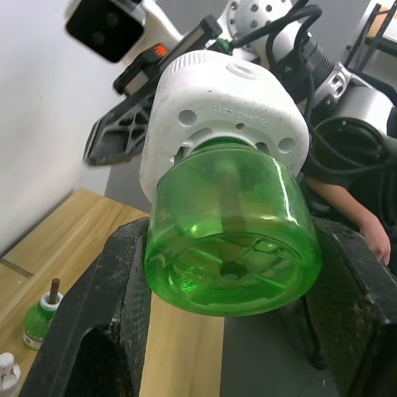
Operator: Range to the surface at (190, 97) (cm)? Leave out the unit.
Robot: 9.8
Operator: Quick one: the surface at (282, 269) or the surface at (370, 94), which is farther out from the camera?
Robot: surface at (370, 94)
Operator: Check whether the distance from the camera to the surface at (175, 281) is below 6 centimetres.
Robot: no
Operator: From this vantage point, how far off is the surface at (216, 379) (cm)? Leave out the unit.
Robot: 34.7
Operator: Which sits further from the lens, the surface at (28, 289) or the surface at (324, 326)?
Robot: surface at (28, 289)
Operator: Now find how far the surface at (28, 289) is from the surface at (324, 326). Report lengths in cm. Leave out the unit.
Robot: 37.4
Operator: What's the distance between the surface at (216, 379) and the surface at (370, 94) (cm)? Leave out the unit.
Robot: 32.3
